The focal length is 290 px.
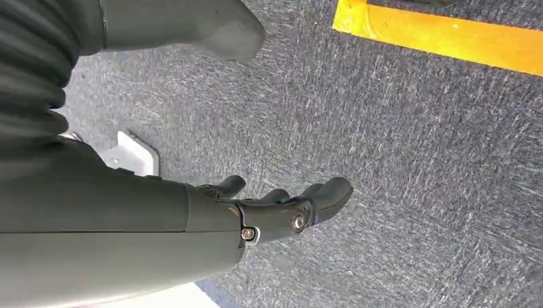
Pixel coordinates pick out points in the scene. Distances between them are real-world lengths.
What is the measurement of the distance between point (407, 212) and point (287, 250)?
371mm

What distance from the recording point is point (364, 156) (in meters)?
0.611

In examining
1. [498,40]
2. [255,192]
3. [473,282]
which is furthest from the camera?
[255,192]

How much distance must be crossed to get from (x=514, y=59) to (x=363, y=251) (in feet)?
1.550

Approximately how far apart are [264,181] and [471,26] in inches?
22.30

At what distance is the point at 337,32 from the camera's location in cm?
57.8

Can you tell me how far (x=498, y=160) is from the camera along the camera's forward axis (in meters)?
0.473

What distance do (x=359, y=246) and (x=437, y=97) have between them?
0.375 meters

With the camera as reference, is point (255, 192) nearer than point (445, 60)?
No

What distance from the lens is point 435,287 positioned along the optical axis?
595 millimetres

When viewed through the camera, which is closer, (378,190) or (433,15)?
(433,15)

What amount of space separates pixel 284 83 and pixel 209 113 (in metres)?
0.297

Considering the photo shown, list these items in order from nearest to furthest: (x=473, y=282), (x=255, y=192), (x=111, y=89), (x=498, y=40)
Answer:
(x=498, y=40)
(x=473, y=282)
(x=255, y=192)
(x=111, y=89)

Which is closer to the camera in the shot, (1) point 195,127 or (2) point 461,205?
(2) point 461,205

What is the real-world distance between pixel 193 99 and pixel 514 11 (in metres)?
0.782

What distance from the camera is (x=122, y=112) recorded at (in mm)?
1220

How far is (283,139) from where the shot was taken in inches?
28.87

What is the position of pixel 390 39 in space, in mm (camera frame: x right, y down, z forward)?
(217, -209, 523)

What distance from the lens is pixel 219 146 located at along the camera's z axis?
88.8 centimetres

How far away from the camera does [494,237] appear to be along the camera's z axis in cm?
50.6

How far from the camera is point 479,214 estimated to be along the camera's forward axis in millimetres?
511

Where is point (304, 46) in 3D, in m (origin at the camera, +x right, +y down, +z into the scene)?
(0.073, -0.236, 0.632)

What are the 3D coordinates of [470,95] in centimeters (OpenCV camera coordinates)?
(33.1, -9.8, 47.3)
